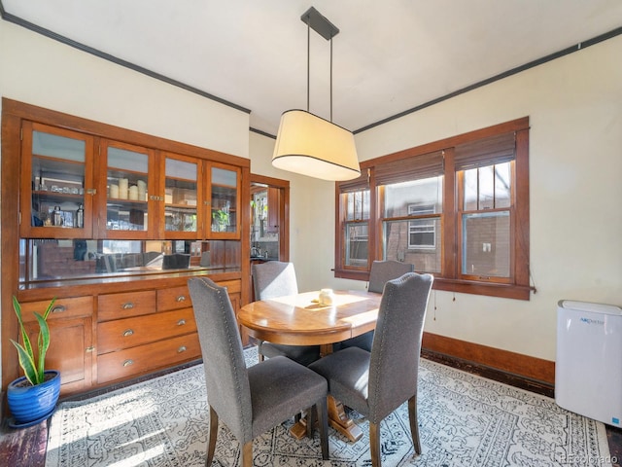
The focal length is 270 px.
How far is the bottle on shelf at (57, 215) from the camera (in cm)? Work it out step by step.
Opposite edges: (56, 206), (57, 226)
Actual size ≈ 16.3 cm
Apparent size = sqrt((57 - 56)^2 + (226 - 206)^2) = 20 px
Depth = focal length * actual size / apparent size = 270 * 16.3 / 20 = 220.1 cm
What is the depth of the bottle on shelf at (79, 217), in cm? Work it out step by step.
Opposite edges: (79, 203), (78, 228)
Actual size ≈ 20.3 cm
Apparent size = sqrt((79 - 78)^2 + (228 - 203)^2) = 25 px
Depth = focal length * actual size / apparent size = 270 * 20.3 / 25 = 219.2 cm
